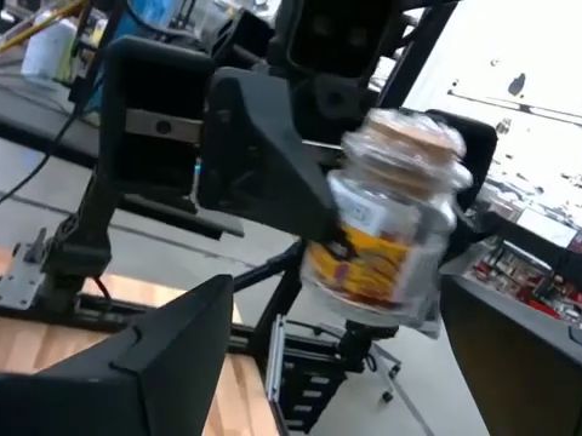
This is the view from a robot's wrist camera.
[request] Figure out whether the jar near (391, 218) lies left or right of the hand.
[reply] Right for the jar near (391, 218).
